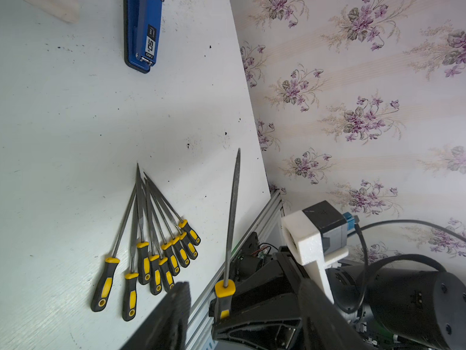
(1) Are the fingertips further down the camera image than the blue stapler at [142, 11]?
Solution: yes
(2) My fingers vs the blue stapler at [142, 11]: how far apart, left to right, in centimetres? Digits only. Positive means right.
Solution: -14.8
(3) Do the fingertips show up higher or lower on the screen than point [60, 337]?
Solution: higher
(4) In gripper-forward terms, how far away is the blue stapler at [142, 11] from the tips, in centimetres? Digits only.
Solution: 28.9
